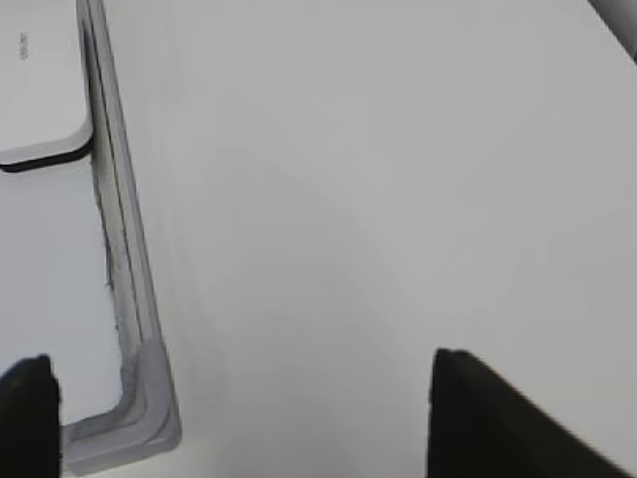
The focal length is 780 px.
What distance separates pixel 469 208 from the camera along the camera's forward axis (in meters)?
0.39

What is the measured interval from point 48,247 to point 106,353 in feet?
0.22

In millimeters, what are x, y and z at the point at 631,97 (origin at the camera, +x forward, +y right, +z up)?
(431, 164, 75)

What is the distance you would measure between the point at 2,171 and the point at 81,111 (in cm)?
5.2

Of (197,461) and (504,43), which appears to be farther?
(504,43)

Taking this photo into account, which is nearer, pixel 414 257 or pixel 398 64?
pixel 414 257

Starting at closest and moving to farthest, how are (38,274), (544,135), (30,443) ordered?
1. (30,443)
2. (38,274)
3. (544,135)

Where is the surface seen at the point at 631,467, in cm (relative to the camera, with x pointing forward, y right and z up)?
(31.7, 12.1, -8.9)

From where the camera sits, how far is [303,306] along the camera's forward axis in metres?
0.36

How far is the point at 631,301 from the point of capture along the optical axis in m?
0.36

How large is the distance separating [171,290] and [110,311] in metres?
0.03

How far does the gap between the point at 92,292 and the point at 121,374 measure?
0.05 m

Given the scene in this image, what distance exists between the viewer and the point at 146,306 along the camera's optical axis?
346mm

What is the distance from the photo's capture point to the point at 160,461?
316mm

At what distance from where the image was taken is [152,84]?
441 millimetres

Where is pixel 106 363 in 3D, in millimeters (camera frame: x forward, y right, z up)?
(335, -93, -55)

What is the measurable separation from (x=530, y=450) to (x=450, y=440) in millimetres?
19

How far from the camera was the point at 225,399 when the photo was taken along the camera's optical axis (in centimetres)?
33.2

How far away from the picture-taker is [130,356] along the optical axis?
33.1cm

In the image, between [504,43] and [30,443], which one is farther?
[504,43]

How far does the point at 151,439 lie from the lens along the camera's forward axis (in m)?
0.31

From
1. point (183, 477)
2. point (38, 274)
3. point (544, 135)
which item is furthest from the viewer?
point (544, 135)

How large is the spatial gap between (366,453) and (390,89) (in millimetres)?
208
